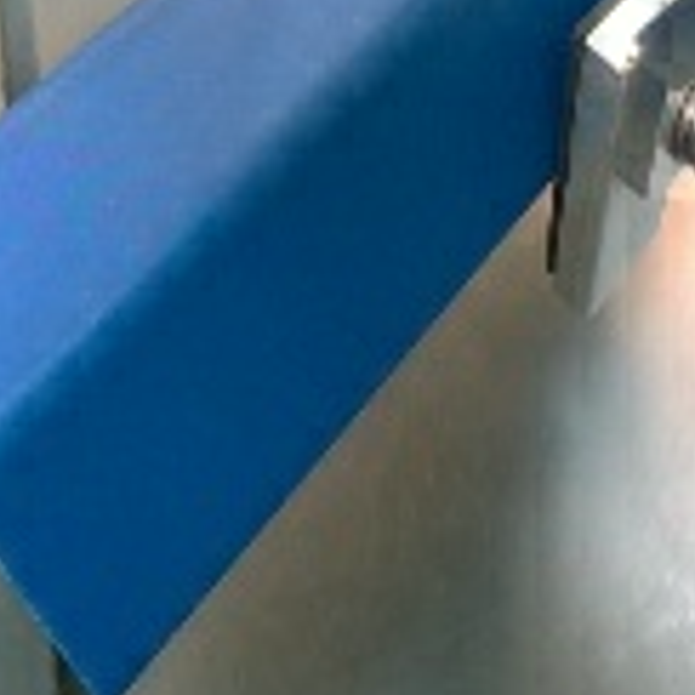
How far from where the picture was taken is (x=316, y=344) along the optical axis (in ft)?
0.349

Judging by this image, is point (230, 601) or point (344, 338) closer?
point (344, 338)

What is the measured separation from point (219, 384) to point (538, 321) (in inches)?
3.91

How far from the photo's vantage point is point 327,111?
0.095 meters

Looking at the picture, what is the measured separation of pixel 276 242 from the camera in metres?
0.096

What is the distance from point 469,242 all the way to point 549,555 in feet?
0.198

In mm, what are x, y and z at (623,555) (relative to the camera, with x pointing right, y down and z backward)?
(50, 28, -159)

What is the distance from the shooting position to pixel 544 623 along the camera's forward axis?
6.14 inches

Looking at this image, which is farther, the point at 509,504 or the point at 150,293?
the point at 509,504

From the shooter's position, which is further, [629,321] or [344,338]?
[629,321]

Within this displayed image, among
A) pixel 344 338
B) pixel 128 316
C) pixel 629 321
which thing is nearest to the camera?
pixel 128 316

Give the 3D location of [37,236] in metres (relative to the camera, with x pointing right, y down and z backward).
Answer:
(-0.031, -0.008, -0.091)

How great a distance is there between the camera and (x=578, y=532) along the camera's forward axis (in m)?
0.162

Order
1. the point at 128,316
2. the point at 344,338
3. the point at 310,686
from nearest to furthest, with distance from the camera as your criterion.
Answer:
the point at 128,316, the point at 344,338, the point at 310,686

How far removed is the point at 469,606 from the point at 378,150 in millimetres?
79

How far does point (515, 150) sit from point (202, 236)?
49mm

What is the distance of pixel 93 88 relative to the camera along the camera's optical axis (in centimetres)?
9.8

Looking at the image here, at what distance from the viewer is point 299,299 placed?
0.333 feet

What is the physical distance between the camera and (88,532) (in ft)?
0.306

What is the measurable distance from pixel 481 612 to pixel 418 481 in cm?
2.2

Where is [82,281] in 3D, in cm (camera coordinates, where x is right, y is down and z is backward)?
(-2.5, -0.5, -8.8)

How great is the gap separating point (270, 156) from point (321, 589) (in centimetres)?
8.5

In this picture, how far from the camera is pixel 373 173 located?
0.102 meters
